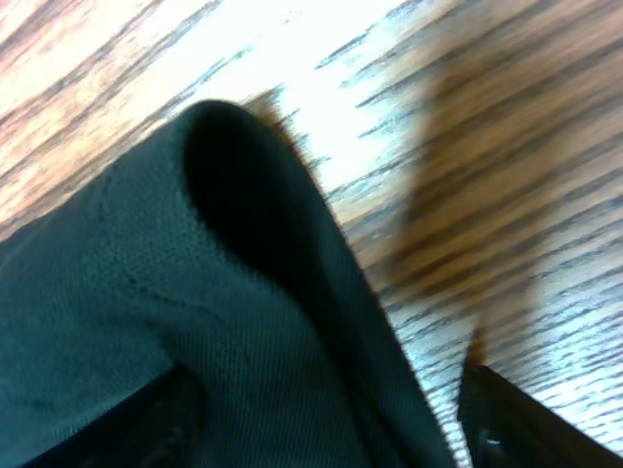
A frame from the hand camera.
The camera depth at the point at x=47, y=245 is 3.4 inches.
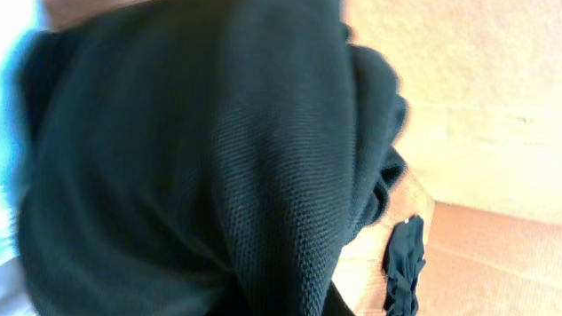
The camera depth at the point at x=381, y=263 is 28.2 inches.
